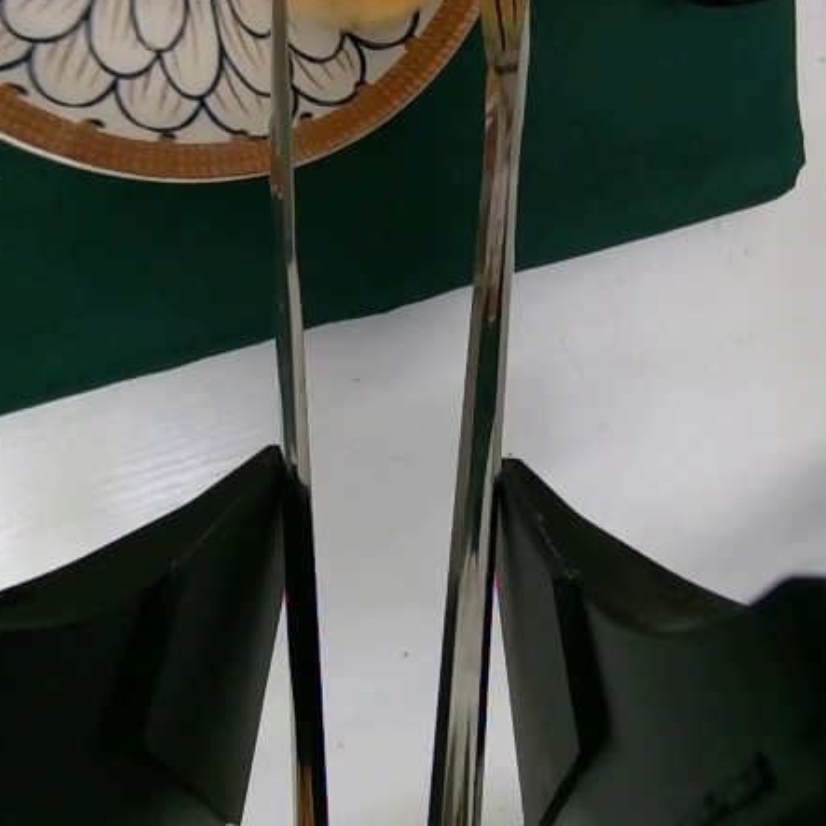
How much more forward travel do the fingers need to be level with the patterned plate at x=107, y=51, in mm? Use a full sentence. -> The axial distance from the jaws to the patterned plate at x=107, y=51 is 133mm.
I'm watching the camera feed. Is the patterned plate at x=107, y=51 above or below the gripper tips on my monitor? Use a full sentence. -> In the photo, the patterned plate at x=107, y=51 is above the gripper tips.
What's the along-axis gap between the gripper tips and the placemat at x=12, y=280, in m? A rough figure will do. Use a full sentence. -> The approach-axis offset between the TCP and the placemat at x=12, y=280 is 0.09m.
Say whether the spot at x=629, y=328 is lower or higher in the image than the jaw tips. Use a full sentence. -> The spot at x=629, y=328 is higher in the image.
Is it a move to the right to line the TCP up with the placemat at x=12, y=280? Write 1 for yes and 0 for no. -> 0
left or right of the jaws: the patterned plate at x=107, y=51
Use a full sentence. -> Relative to the gripper, the patterned plate at x=107, y=51 is on the left.
